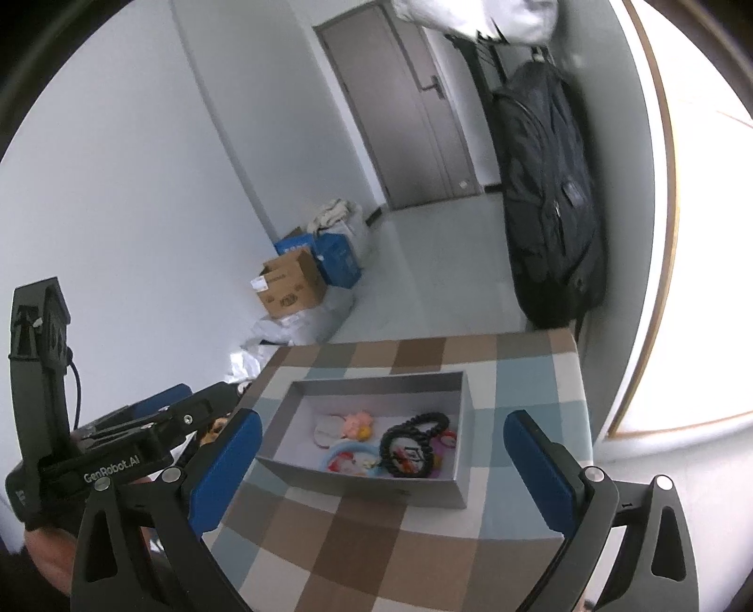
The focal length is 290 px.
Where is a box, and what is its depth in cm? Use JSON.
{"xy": [288, 285], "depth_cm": 117.4}
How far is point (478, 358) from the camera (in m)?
0.312
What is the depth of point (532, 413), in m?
0.232
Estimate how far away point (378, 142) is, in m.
2.131
